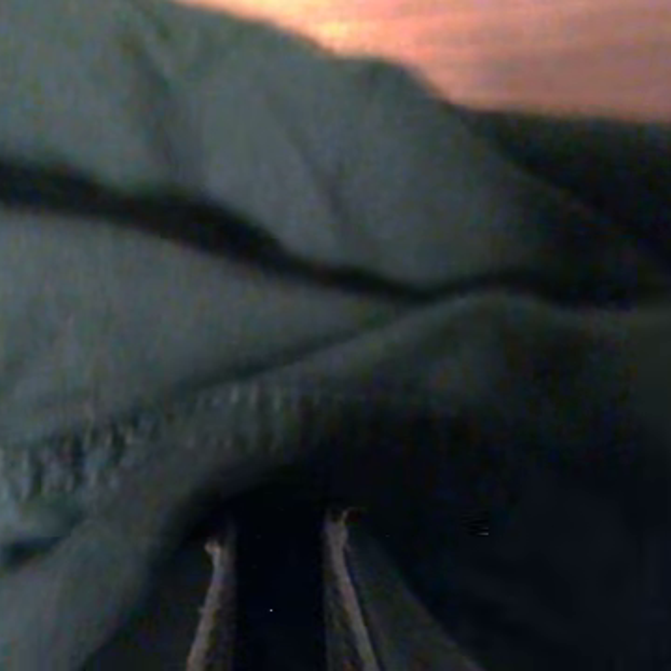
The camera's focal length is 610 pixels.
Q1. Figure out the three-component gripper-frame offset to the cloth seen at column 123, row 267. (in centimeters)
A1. 2.9 cm to the left, 3.4 cm up, 4.1 cm forward

